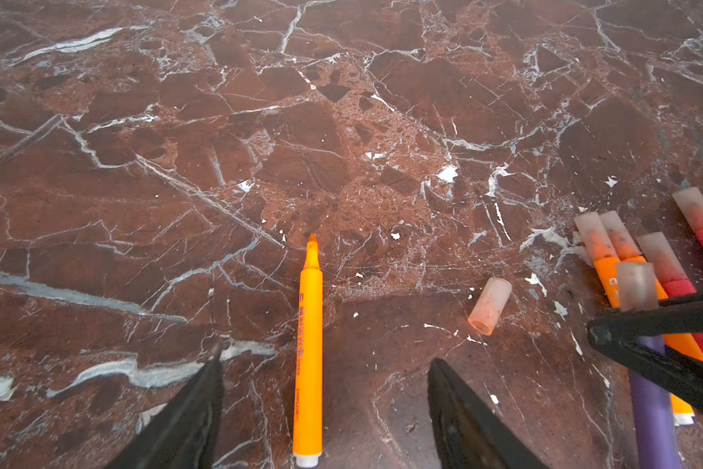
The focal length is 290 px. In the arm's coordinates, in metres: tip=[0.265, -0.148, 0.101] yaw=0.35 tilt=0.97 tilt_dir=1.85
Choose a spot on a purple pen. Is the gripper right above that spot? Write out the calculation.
Purple pen: pixel (653, 396)
Spot straight below the gripper: (309, 380)
Gap right in the picture ≈ 0.188 m
Gap up in the picture ≈ -0.009 m
Picture right, in the arm's axes = (cos(yaw), sin(yaw)) = (cos(0.35), sin(0.35)) = (0.939, 0.343)
Picture up, in the arm's axes = (-sin(yaw), cos(yaw)) = (-0.343, 0.939)
Move = gap right × picture right + gap up × picture up = 0.188 × (0.939, 0.343) + (-0.009) × (-0.343, 0.939) = (0.180, 0.056) m
Goal = tip + move = (0.265, -0.148) + (0.180, 0.056) = (0.445, -0.092) m
Distance to move = √(0.180² + 0.056²) = 0.189 m
Lined up (within 0.02 m)? 0.189 ≥ 0.02, so no
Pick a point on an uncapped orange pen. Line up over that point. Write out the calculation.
Uncapped orange pen: pixel (309, 313)
Spot straight below the gripper: (309, 380)
Gap right in the picture ≈ 0.000 m
Gap up in the picture ≈ 0.034 m
Picture right, in the arm's axes = (cos(yaw), sin(yaw)) = (cos(0.35), sin(0.35)) = (0.939, 0.343)
Picture up, in the arm's axes = (-sin(yaw), cos(yaw)) = (-0.343, 0.939)
Move = gap right × picture right + gap up × picture up = 0.000 × (0.939, 0.343) + 0.034 × (-0.343, 0.939) = (-0.012, 0.032) m
Goal = tip + move = (0.265, -0.148) + (-0.012, 0.032) = (0.253, -0.116) m
Distance to move = √((-0.012)² + 0.032²) = 0.034 m
Lined up before moving (within 0.02 m)? 0.034 ≥ 0.02, so no
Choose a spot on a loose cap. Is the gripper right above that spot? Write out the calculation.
Loose cap: pixel (490, 306)
Spot straight below the gripper: (309, 380)
Gap right in the picture ≈ 0.121 m
Gap up in the picture ≈ 0.039 m
Picture right, in the arm's axes = (cos(yaw), sin(yaw)) = (cos(0.35), sin(0.35)) = (0.939, 0.343)
Picture up, in the arm's axes = (-sin(yaw), cos(yaw)) = (-0.343, 0.939)
Move = gap right × picture right + gap up × picture up = 0.121 × (0.939, 0.343) + 0.039 × (-0.343, 0.939) = (0.100, 0.078) m
Goal = tip + move = (0.265, -0.148) + (0.100, 0.078) = (0.365, -0.070) m
Distance to move = √(0.100² + 0.078²) = 0.127 m
Lined up (within 0.02 m)? 0.127 ≥ 0.02, so no
